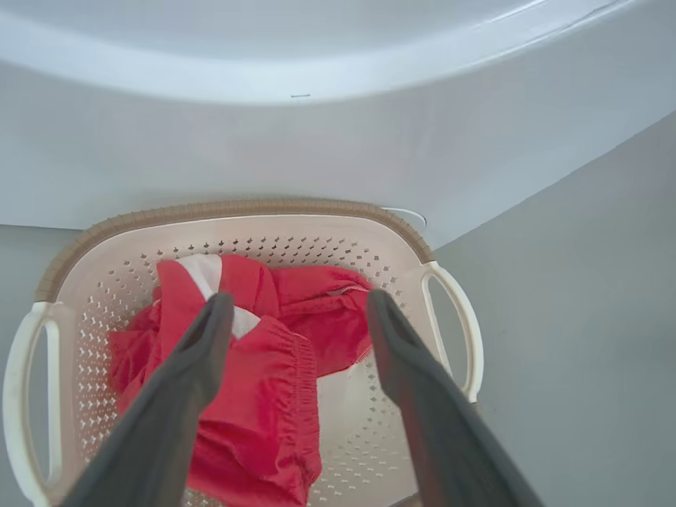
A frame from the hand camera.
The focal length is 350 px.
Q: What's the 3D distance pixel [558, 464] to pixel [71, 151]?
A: 60.5 cm.
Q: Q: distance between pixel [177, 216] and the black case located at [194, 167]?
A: I can't find the black case in this picture.
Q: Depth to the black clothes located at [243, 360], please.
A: No black clothes in view, so I can't say.
